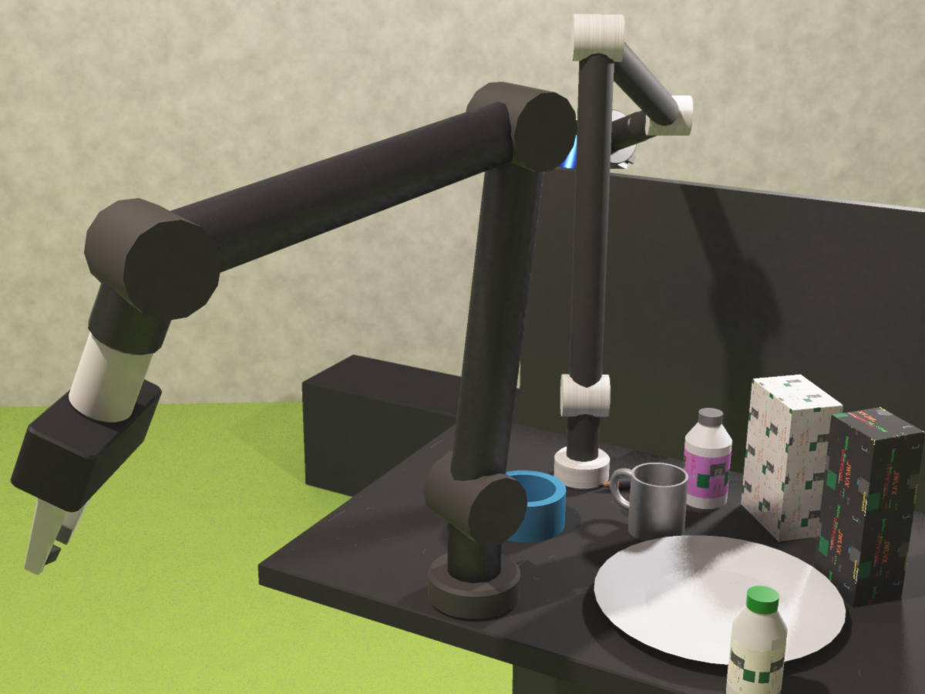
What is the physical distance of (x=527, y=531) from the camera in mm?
1512

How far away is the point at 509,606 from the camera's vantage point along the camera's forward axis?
1.36m

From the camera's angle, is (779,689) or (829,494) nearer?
(779,689)

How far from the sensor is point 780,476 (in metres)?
1.51

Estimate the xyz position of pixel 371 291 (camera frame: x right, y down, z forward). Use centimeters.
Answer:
(-29.6, -18.1, 409.8)

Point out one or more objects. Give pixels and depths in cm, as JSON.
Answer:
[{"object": "mug", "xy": [654, 500], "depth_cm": 150.0}]

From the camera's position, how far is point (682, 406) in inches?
76.14

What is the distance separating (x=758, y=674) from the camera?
46.98 inches

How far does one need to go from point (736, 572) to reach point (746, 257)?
542mm

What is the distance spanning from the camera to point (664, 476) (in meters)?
1.56

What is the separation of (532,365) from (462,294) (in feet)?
6.87

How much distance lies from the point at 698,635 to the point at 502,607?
209 mm

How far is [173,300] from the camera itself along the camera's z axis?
0.95 m

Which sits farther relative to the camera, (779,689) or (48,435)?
(779,689)

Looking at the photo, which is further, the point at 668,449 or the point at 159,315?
the point at 668,449

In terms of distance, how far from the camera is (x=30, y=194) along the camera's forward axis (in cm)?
391.9

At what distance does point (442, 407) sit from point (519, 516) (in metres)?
2.00

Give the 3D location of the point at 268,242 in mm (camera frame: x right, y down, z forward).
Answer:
(-156, -84, 1020)
